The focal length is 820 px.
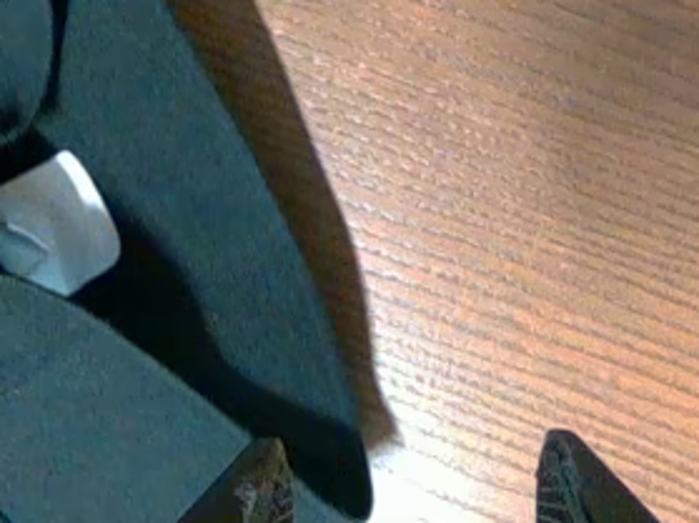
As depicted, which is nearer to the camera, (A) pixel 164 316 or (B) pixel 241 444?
(B) pixel 241 444

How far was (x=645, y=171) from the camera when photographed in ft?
0.692

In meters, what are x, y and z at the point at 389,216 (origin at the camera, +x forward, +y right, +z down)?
(0.218, 0.011, -0.012)

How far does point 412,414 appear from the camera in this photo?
22.4 centimetres

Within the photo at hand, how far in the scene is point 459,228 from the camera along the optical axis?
0.711 ft

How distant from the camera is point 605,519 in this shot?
0.236 feet

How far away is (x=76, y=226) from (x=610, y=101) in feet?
0.457

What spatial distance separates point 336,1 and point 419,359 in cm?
9.8

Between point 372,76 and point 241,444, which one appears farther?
point 372,76

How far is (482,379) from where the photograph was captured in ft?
0.726

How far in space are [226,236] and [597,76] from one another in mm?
105

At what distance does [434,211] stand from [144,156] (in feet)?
0.247

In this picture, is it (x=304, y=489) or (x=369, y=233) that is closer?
(x=304, y=489)

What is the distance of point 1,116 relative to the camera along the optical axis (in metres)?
0.192

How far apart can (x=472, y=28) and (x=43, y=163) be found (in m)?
0.113

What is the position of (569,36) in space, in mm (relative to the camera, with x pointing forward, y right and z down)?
(208, 58, -60)

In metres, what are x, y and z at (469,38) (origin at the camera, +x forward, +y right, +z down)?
(0.210, 0.032, -0.059)

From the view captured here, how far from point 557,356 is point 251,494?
6.06 inches

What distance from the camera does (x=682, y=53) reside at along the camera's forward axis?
206 millimetres

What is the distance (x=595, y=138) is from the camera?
0.211 metres

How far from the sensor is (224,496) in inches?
3.13
